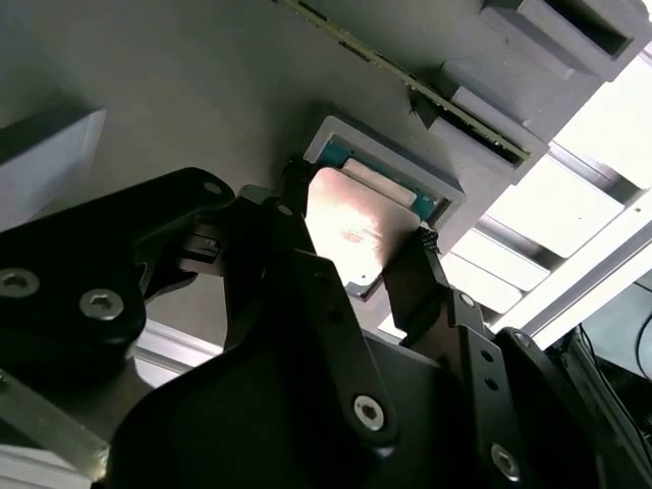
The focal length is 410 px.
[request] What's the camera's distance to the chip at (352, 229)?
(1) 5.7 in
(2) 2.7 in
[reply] (1)
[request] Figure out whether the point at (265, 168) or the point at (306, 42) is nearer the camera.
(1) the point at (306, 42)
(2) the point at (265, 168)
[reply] (1)
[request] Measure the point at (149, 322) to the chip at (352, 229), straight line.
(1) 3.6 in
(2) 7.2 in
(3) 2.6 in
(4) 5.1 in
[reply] (4)
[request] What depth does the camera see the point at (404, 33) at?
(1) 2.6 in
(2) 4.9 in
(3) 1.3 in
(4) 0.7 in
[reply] (2)
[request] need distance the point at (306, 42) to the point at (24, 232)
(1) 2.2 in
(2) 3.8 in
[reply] (2)
